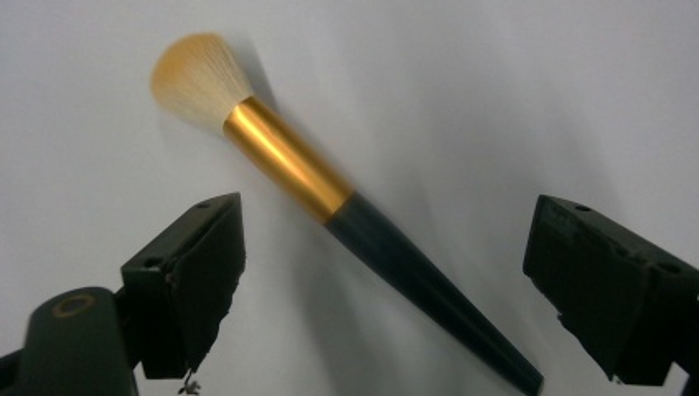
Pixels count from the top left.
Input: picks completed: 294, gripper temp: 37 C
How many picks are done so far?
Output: 294 picks have been completed.
Input: How far apart, point to point, are the makeup brush at x=330, y=198 and the surface at x=422, y=164?
Output: 4.0 cm
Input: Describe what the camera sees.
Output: A makeup brush with a dark tapered handle, a gold metal collar and pale bristles lies diagonally on a plain pale surface between two black gripper fingers.
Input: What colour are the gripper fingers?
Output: Black
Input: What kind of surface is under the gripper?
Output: It's a plain, pale white or grey surface.
